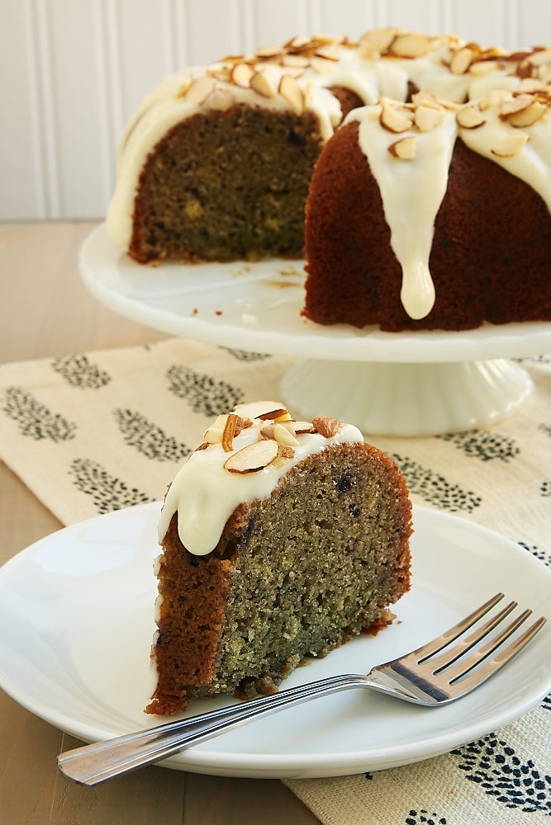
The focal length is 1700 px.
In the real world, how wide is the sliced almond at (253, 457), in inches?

My estimate is 0.4 inches.

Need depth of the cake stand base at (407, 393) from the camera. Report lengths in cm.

I'd say 83.5 centimetres.

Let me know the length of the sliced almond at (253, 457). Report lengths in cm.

I make the sliced almond at (253, 457) about 1.9 centimetres.

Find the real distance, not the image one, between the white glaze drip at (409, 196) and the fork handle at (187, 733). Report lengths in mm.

Estimated: 346 millimetres.

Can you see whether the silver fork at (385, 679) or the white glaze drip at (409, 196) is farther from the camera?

It's the white glaze drip.

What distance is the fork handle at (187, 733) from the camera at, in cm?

About 49.9 centimetres.

